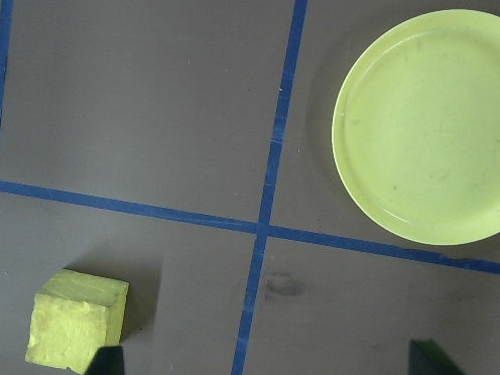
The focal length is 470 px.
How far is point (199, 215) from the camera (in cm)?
40.6
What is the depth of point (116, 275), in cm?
41.7
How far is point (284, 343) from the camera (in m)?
0.418
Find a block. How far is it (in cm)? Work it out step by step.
Position in the image: (79, 307)
Edges: (66, 367), (86, 275)
Size in the image = √((86 - 66)² + (367 - 275)²) = 94 px
Actual size ≈ 7.6 cm
Distance = focal length · actual size / size in the image = 470 · 7.6 / 94 = 38.0 cm
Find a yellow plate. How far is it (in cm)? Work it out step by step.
Position in the image: (440, 134)
Edges: (440, 11), (440, 244)
Size in the image = 244 - 11 = 233 px
Actual size ≈ 18.6 cm
Distance = focal length · actual size / size in the image = 470 · 18.6 / 233 = 37.5 cm
